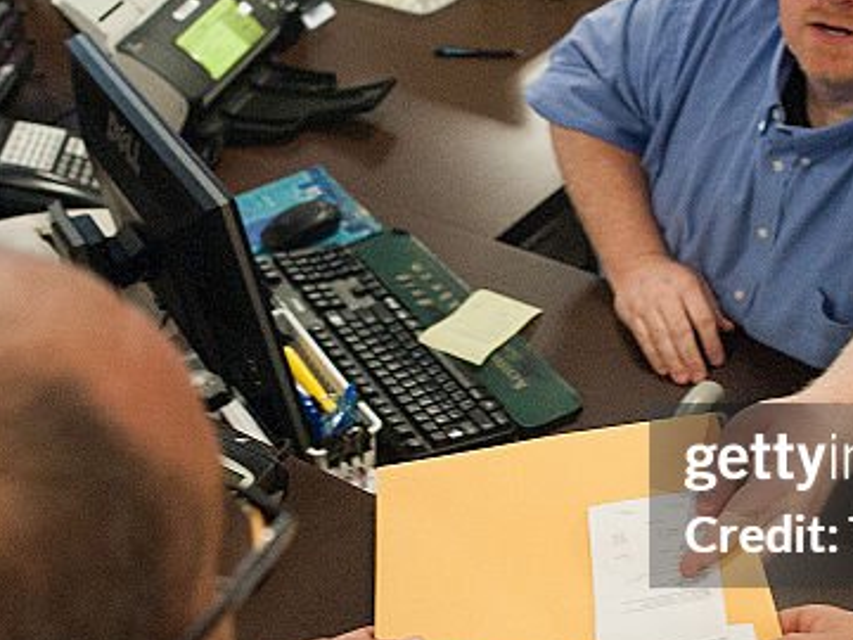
Comparing the computer monitor and the yellow envelope, the more distant object is the computer monitor.
The yellow envelope at (527, 589) and the computer monitor at (186, 240) are 0.37 m apart.
